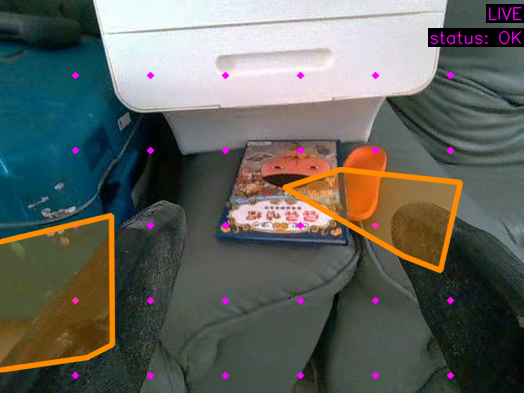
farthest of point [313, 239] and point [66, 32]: Point [66, 32]
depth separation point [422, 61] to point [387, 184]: 62mm
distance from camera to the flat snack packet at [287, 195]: 388mm
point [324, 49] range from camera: 357mm
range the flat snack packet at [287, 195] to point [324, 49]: 165mm
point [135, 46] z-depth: 348mm
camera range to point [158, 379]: 410mm
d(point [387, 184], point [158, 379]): 378mm
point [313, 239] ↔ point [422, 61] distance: 230mm
